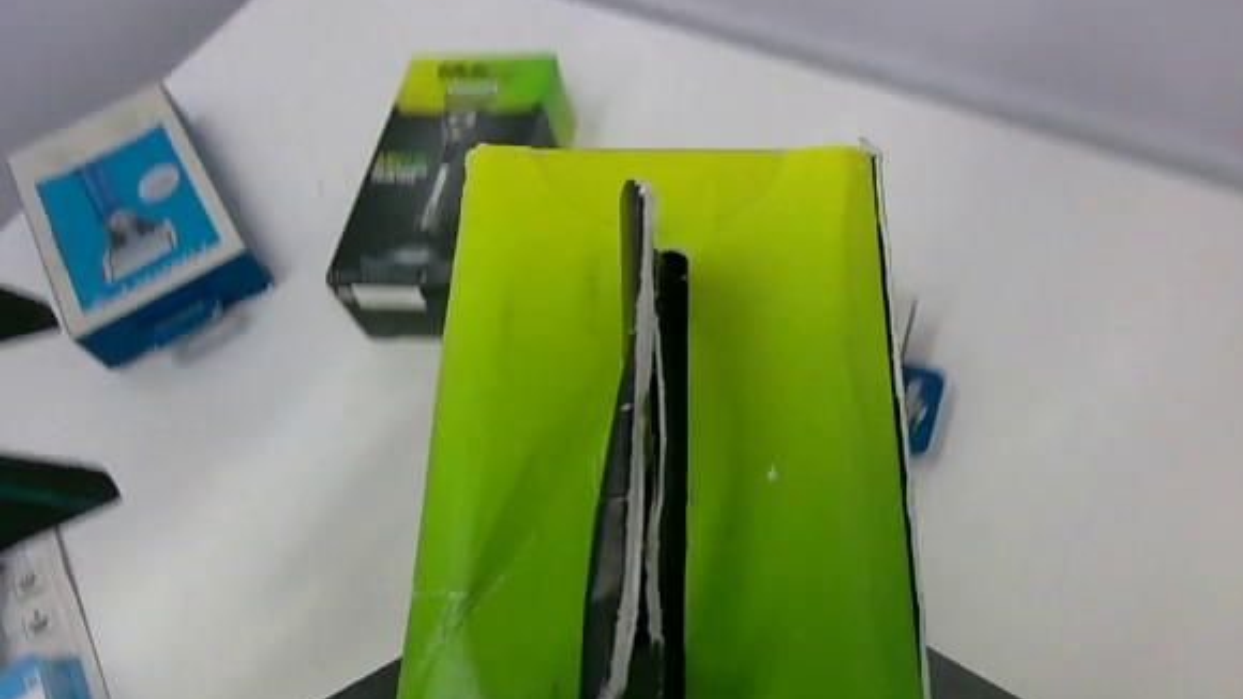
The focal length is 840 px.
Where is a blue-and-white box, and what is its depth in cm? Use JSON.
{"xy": [144, 251], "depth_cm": 50.9}
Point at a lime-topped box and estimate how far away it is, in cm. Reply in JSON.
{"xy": [498, 97], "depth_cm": 50.5}
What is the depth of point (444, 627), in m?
0.079
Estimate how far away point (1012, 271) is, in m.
0.470
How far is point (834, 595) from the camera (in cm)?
7.9
